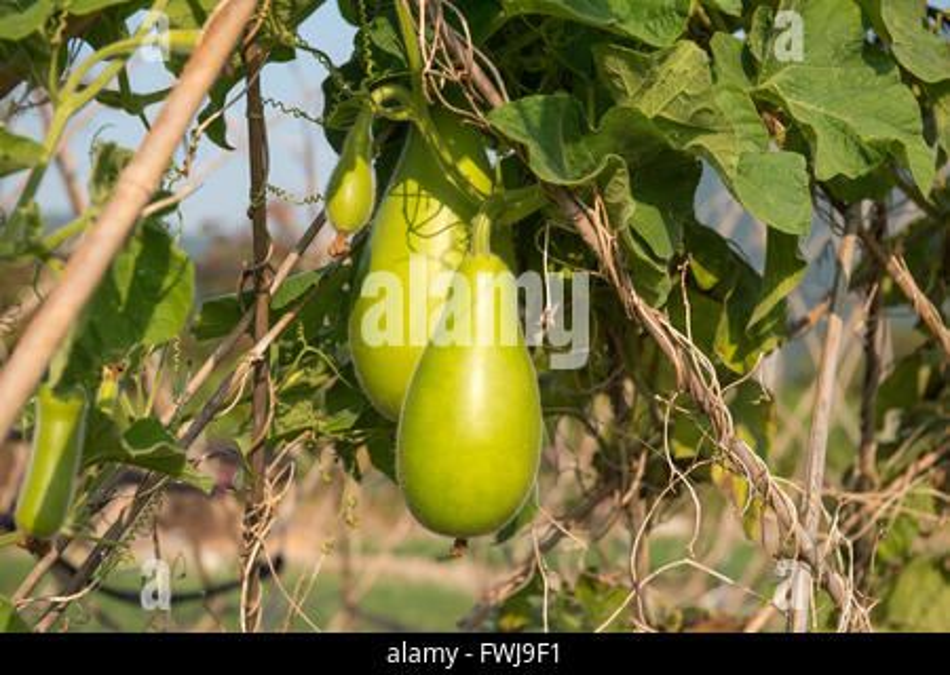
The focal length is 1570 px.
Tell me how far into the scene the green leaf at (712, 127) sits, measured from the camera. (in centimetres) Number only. 116.5
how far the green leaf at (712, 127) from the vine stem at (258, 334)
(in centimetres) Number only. 41.1
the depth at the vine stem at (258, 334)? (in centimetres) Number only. 130.4
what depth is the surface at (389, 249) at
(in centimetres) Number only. 123.1
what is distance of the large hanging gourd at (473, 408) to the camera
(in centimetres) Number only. 114.2
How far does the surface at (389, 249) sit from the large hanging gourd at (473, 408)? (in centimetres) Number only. 16.3
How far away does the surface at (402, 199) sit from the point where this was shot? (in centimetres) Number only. 124.1
